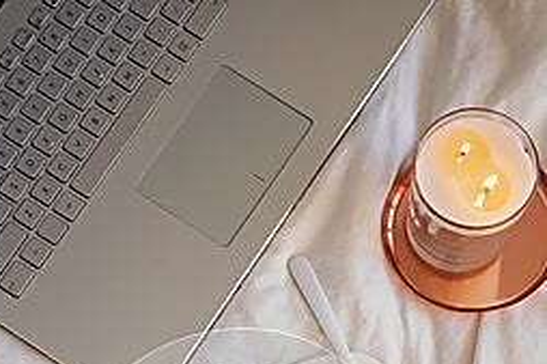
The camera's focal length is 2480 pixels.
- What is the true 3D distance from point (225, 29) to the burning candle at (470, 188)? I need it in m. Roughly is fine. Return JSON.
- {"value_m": 0.2}
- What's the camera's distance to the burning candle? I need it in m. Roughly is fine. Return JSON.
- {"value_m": 1.6}
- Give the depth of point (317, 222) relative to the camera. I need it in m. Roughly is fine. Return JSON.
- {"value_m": 1.6}
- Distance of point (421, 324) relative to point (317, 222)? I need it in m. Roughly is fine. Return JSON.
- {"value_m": 0.1}
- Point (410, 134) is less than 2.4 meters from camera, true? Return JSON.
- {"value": true}
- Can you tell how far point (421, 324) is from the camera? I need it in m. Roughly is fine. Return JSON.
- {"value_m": 1.6}
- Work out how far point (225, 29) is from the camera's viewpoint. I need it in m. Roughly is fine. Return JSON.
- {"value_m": 1.6}
